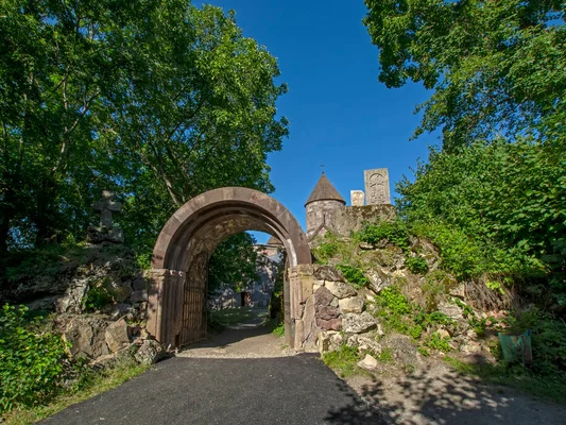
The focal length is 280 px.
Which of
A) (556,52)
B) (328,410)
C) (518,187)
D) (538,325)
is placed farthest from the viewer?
(556,52)

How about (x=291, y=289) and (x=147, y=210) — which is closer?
(x=291, y=289)

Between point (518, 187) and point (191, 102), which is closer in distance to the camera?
point (518, 187)

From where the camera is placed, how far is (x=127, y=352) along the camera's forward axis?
533cm

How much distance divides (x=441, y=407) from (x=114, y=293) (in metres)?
6.40

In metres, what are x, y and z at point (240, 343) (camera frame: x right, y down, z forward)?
(-1.30, 3.96, 8.44)

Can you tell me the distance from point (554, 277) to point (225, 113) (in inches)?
389

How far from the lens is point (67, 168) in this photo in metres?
10.2

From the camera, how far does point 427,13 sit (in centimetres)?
1125

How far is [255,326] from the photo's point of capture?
1328cm

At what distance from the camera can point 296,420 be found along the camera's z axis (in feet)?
11.0

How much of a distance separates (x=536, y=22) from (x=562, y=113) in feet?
24.4

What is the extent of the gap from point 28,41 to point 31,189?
4.06m

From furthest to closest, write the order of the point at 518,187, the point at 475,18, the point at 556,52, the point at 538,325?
the point at 475,18 > the point at 556,52 > the point at 518,187 > the point at 538,325

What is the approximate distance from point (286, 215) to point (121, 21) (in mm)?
7491

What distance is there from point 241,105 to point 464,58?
320 inches

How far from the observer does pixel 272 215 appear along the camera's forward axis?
23.3ft

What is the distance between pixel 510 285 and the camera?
18.2ft

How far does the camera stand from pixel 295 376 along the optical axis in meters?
4.81

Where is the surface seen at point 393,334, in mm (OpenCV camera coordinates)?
(2202, 2443, 5751)

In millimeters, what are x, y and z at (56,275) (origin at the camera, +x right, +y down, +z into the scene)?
(-4849, 1351, 5816)

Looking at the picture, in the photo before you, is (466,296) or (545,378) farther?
(466,296)

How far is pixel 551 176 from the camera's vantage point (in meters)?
5.22
